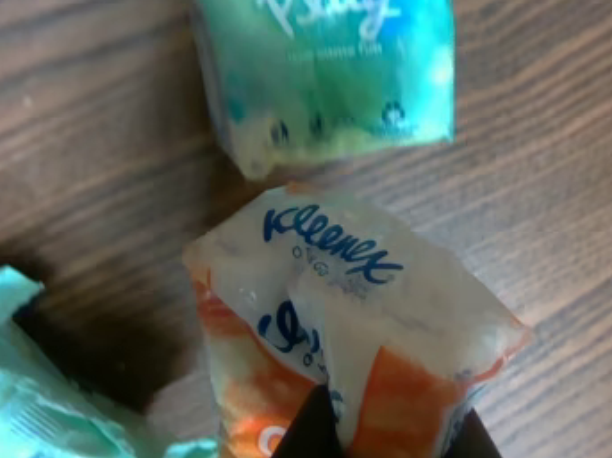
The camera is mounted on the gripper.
What distance separates the surface at (298, 59) from the surface at (393, 150)? Give it in centimetres. Return JSON.
=> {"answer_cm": 4.7}
Report the depth value at the surface at (354, 412). Give it in centimetres. Return JSON.
=> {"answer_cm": 7.0}
Distance between the surface at (347, 129) and the surface at (354, 412) please
Give it in centimetres. Return JSON.
=> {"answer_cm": 6.2}
Range to the surface at (393, 150)? Give it in centimetres. Return JSON.
=> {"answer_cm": 14.8}
Taking depth into account, what's the distance between the surface at (311, 214) and the surface at (507, 405)? Give it in centimetres. Return JSON.
=> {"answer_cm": 13.1}
Compare the surface at (507, 405) with the surface at (347, 129): which one is closer to the camera? Return JSON.
=> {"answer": "surface at (347, 129)"}
